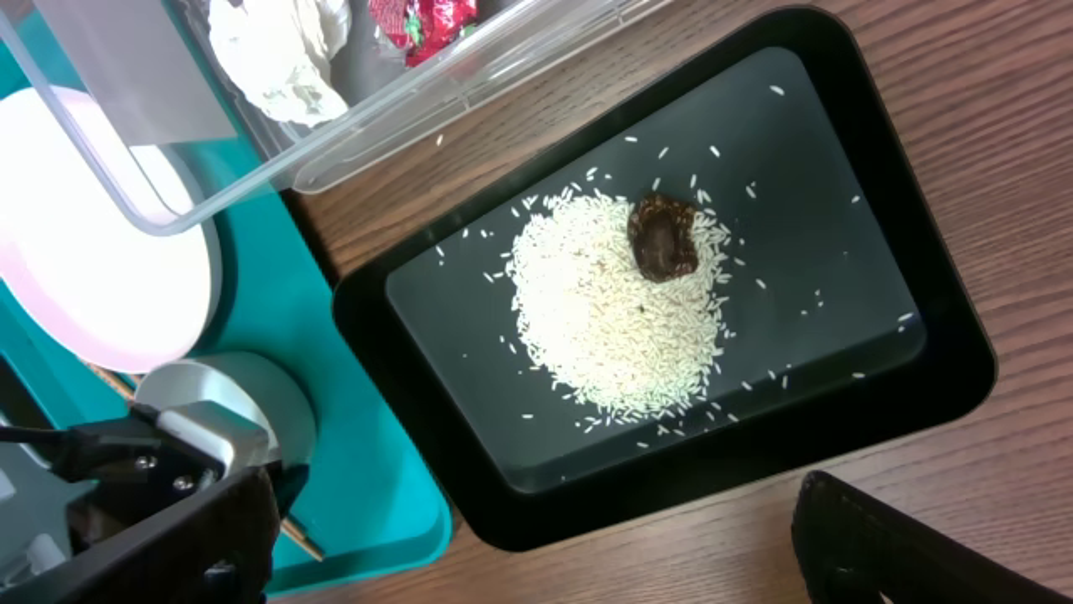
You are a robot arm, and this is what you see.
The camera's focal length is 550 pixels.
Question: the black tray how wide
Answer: 27.1 centimetres

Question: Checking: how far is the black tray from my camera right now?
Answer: 34.1 centimetres

